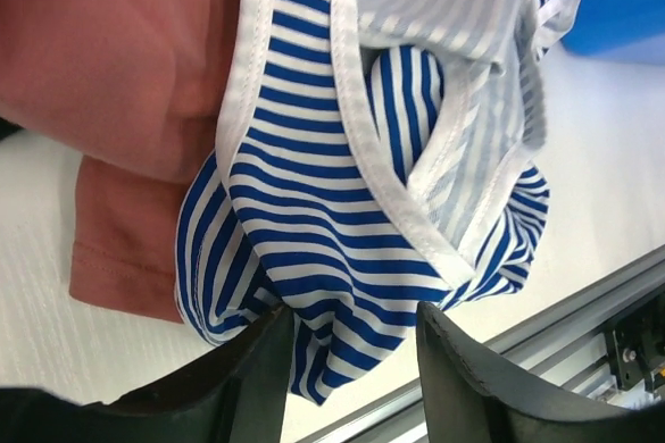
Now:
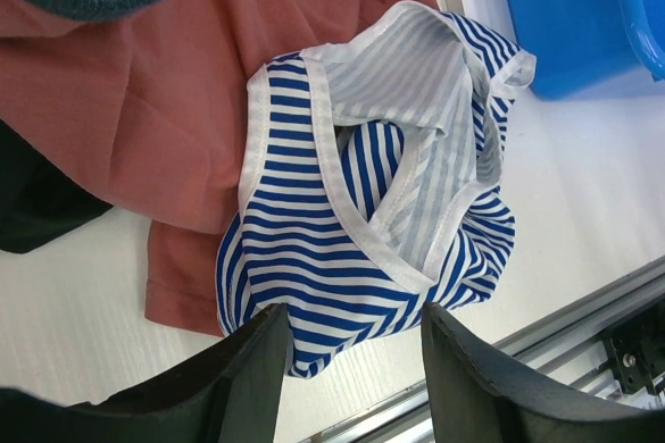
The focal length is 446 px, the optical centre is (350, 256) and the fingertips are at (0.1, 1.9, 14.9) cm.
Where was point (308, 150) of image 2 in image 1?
[323, 77]
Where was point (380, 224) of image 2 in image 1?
[418, 192]
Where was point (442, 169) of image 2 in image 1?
[489, 122]
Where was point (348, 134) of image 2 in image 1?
[370, 61]
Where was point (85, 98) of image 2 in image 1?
out of view
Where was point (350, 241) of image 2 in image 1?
[385, 219]
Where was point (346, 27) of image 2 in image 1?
out of view
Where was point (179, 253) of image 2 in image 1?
[122, 206]
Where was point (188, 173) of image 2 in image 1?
[141, 81]
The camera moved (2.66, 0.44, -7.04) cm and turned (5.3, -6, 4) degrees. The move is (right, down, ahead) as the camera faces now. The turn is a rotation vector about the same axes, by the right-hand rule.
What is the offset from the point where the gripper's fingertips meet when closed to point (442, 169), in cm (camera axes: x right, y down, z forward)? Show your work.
Same point in image 1: (489, 122)
Lens distortion: small
Corrected for the turn = (489, 122) rotated by (-5.3, 6, -4) degrees = (529, 151)
Parallax in x = 529 − 442 = 87 px
Pixels from centre = 529 − 350 = 179 px
Depth = (focal length × move right − pixels from centre × move ahead) / parallax = (446 × 2.66 − 179 × (-7.04)) / 87 = (1186.36 − (-1260.16)) / 87 = 2446.52 / 87 = 28.1 cm
Right of the camera = (x − centre x) × depth / focal length = (442 − 350) × 28.1 / 446 = 5.8 cm
Down from the camera = (y − centre y) × depth / focal length = (169 − 256) × 28.1 / 446 = -5.5 cm
From the fingertips = (right, down, depth) − fingertips = (5.8, -5.5, 28.1) − (0.1, 1.9, 14.9) = (5.7, -7.4, 13.2) cm
Between the fingers? no
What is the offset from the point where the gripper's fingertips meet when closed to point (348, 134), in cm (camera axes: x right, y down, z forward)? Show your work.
Same point in image 1: (370, 61)
Lens distortion: small
Corrected for the turn = (370, 61) rotated by (-5.3, 6, -4) degrees = (404, 104)
Parallax in x = 404 − 348 = 56 px
Pixels from centre = 404 − 350 = 54 px
Depth = (focal length × move right − pixels from centre × move ahead) / parallax = (446 × 2.66 − 54 × (-7.04)) / 56 = (1186.36 − (-380.16)) / 56 = 1566.52 / 56 = 28.0 cm
Right of the camera = (x − centre x) × depth / focal length = (348 − 350) × 28.0 / 446 = -0.1 cm
Down from the camera = (y − centre y) × depth / focal length = (134 − 256) × 28.0 / 446 = -7.7 cm
From the fingertips = (right, down, depth) − fingertips = (-0.1, -7.7, 28.0) − (0.1, 1.9, 14.9) = (-0.2, -9.6, 13.1) cm
Between the fingers? no
